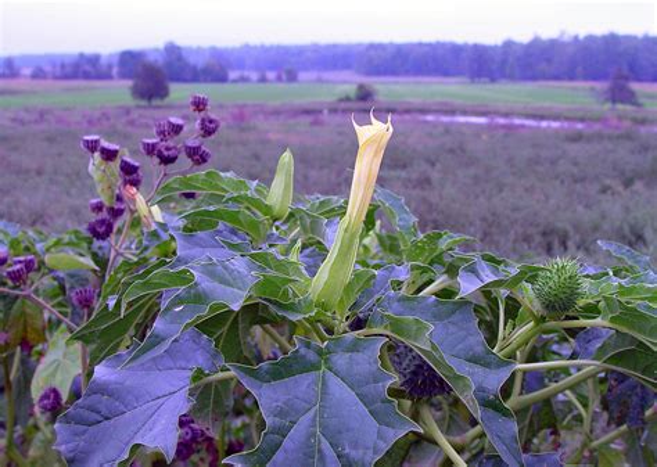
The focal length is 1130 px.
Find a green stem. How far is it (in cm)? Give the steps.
Pixel: (438, 435)
Opposite edges: (420, 406), (460, 466)
Size in pixels = √((460 - 420)² + (466 - 406)²) = 72 px
Physical size ≈ 3.1 cm
Depth = focal length × physical size / size in pixels = 1130 × 3.1 / 72 = 48.7 cm
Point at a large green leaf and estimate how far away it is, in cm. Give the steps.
Pixel: (462, 362)
Opposite edges: (395, 293), (521, 463)
Size in pixels = √((521 - 395)² + (463 - 293)²) = 212 px
Physical size ≈ 8.1 cm
Depth = focal length × physical size / size in pixels = 1130 × 8.1 / 212 = 43.2 cm
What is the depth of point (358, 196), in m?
0.458
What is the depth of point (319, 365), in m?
0.422
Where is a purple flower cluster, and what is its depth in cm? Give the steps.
Pixel: (196, 442)
Opposite edges: (178, 420), (215, 466)
Size in pixels = √((215 - 178)² + (466 - 420)²) = 59 px
Physical size ≈ 3.3 cm
Depth = focal length × physical size / size in pixels = 1130 × 3.3 / 59 = 63.2 cm
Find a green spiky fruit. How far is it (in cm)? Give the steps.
Pixel: (559, 287)
Opposite edges: (552, 318), (566, 258)
Size in pixels = √((566 - 552)² + (318 - 258)²) = 62 px
Physical size ≈ 2.6 cm
Depth = focal length × physical size / size in pixels = 1130 × 2.6 / 62 = 47.4 cm
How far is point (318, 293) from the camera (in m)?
0.459
